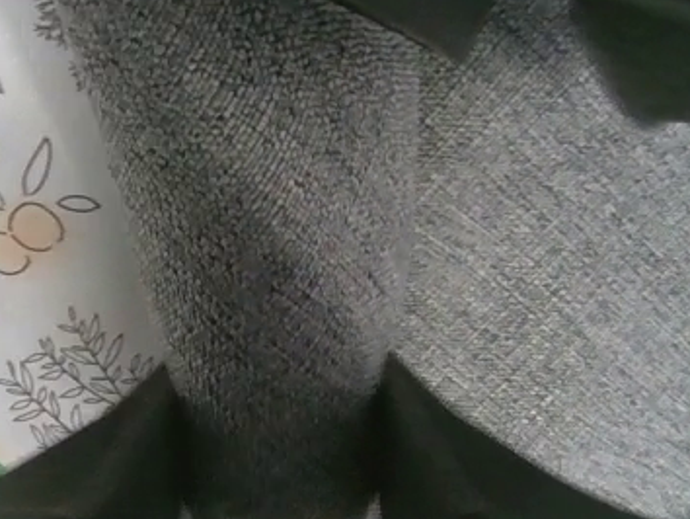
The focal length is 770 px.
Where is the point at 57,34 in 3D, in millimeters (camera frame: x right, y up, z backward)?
(-45, 35, -117)

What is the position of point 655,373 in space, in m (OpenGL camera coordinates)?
(0.067, -0.025, -0.170)

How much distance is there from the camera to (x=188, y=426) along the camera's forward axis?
13.0 centimetres

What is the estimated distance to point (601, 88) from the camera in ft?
0.45

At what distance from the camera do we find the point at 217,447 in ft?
0.43

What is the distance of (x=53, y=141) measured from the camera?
12.5 cm

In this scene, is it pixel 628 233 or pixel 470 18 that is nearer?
pixel 470 18

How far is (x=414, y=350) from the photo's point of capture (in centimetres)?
15.7

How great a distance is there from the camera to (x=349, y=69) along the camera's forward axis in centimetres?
10.8

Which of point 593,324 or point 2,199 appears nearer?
point 2,199

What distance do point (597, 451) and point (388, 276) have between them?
8.2 cm

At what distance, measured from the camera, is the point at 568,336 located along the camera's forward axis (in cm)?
16.1

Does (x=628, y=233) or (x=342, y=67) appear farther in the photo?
(x=628, y=233)

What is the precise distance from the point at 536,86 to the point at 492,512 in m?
0.08

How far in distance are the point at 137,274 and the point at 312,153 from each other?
1.88 inches

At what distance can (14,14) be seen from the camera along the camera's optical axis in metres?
0.12

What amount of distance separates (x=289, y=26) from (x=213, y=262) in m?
0.04

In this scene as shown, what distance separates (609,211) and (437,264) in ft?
0.11

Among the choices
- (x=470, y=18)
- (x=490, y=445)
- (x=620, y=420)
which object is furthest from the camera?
(x=620, y=420)

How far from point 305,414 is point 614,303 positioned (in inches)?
2.77

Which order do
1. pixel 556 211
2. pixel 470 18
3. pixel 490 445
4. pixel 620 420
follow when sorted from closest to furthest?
pixel 490 445 < pixel 470 18 < pixel 556 211 < pixel 620 420

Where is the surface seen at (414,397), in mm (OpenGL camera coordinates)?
(10, -21, -117)

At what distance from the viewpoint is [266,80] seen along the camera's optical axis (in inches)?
4.12
